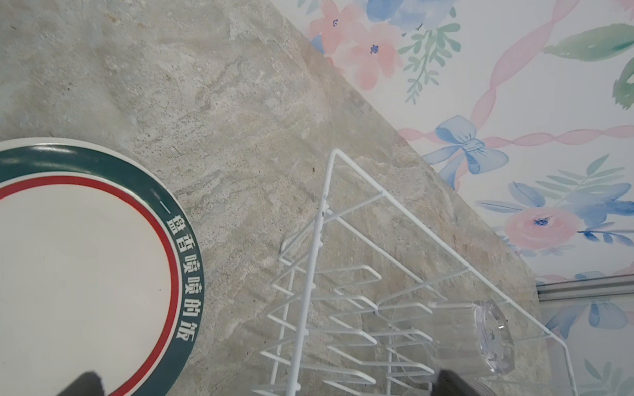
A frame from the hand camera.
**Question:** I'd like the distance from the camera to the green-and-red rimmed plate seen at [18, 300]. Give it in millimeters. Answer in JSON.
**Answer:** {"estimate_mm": 179}

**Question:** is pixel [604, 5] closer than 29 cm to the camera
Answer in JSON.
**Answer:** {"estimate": false}

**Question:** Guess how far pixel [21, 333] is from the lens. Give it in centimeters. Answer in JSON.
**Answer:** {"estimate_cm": 17.5}

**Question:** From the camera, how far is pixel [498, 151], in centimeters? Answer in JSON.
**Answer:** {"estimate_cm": 61.8}

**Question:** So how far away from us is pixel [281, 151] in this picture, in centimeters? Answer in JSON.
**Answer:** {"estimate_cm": 38.1}

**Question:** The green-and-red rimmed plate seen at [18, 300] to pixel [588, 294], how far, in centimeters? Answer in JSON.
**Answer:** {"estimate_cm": 104.3}

